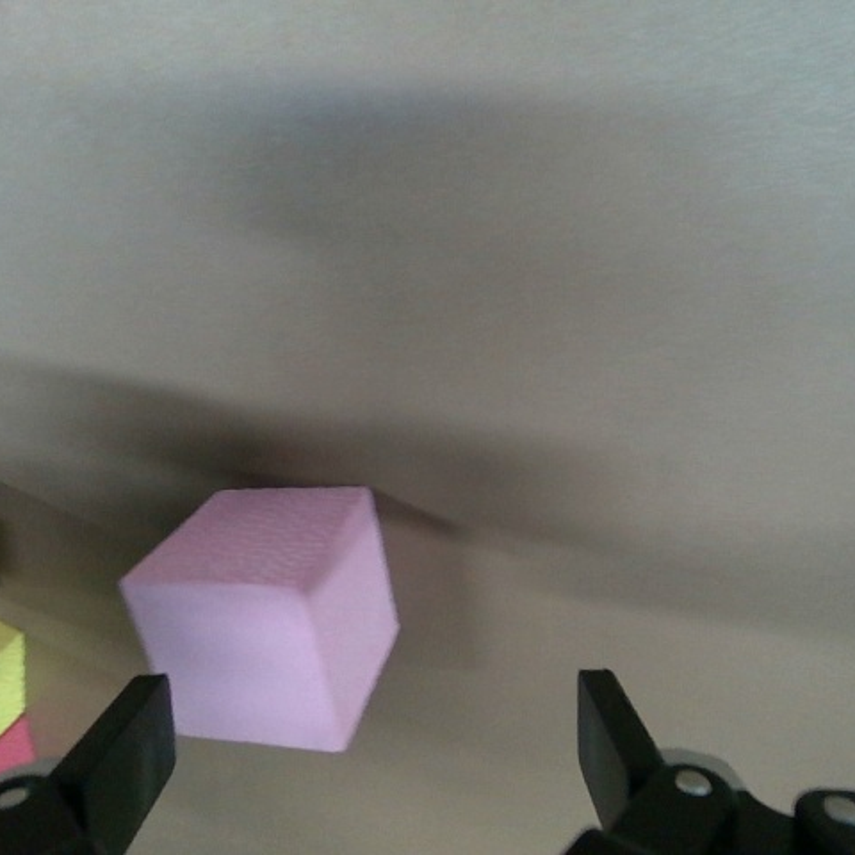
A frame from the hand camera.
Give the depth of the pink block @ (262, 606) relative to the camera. 19.2cm
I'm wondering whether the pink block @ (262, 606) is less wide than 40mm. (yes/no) no
